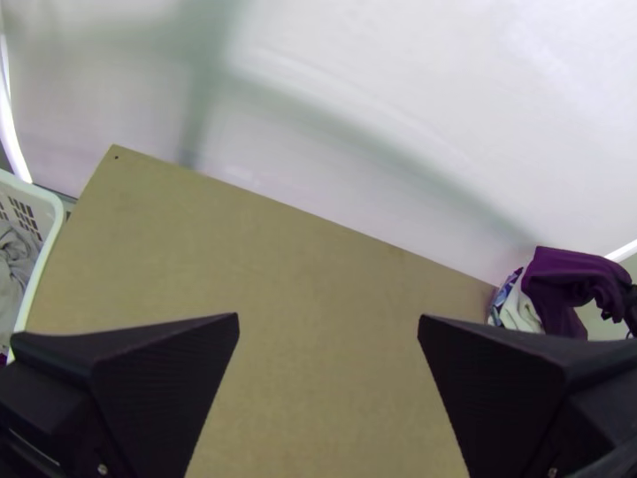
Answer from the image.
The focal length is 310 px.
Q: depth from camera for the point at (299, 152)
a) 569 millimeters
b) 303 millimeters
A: a
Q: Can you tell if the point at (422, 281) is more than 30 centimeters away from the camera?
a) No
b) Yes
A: b
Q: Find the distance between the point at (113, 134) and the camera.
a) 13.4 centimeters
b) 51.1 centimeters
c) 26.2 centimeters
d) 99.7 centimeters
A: b
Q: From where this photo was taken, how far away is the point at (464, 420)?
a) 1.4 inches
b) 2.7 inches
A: b
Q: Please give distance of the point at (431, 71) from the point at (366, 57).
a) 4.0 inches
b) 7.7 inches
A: a
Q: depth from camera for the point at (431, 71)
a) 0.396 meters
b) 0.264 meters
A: a
